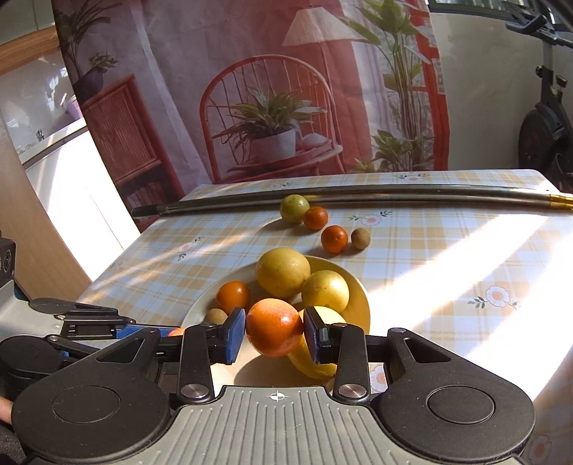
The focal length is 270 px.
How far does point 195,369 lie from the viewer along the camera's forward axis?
0.07m

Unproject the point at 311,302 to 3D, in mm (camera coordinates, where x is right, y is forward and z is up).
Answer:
(34, 242, -48)

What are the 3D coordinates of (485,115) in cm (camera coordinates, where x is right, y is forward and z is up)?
(107.4, 90.9, 68.5)

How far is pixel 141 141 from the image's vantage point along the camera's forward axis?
679mm

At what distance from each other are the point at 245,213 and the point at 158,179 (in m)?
0.41

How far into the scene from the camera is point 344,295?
9.47 inches

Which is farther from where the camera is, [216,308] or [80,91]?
[80,91]

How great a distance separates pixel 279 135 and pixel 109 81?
553 millimetres

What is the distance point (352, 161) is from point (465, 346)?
788mm

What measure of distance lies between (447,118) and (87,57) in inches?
49.91

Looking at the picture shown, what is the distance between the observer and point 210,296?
1.019ft

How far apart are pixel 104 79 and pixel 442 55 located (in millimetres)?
1415

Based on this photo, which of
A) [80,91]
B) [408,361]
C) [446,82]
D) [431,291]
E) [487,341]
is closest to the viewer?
[408,361]

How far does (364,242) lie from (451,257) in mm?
114

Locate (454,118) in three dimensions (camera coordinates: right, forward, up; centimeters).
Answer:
(90.8, 100.1, 66.1)

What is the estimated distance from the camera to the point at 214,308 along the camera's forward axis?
281 mm

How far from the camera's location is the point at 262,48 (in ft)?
1.98

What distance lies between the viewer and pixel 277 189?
57.1 cm

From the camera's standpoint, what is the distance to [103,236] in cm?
119.3

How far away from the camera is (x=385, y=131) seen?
2.658 ft

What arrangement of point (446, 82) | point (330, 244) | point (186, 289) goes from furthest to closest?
point (446, 82) → point (186, 289) → point (330, 244)

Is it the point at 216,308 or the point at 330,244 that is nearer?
the point at 216,308
